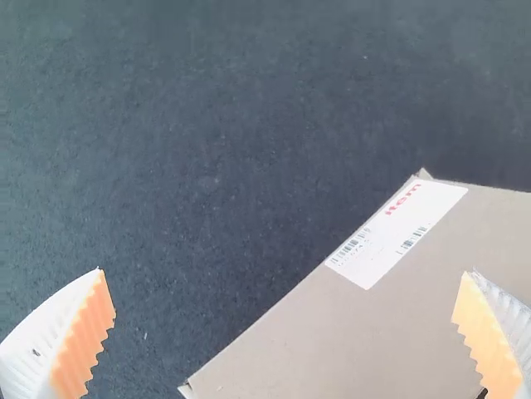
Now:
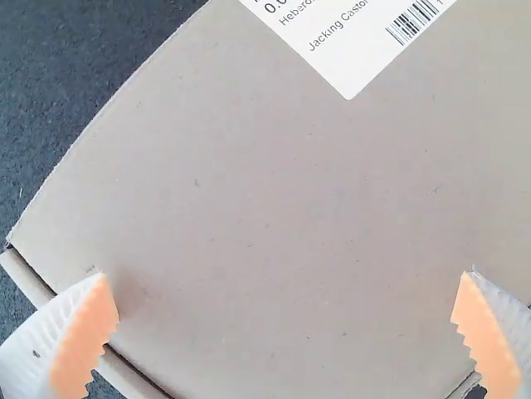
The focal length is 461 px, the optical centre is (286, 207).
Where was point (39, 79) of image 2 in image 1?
[162, 260]
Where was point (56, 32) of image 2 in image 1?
[174, 226]
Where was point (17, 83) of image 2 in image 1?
[143, 258]
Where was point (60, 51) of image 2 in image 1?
[180, 243]
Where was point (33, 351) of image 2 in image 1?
out of view
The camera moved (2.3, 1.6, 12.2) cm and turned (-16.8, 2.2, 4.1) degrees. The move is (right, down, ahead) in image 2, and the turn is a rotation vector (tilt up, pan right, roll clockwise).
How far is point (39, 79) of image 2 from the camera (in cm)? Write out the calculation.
Same point in image 1: (162, 260)
Lens distortion: too large to triangulate
Depth ≈ 18.9 cm
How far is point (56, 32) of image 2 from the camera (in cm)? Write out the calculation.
Same point in image 1: (174, 226)
Lens distortion: too large to triangulate
Depth ≈ 18.9 cm
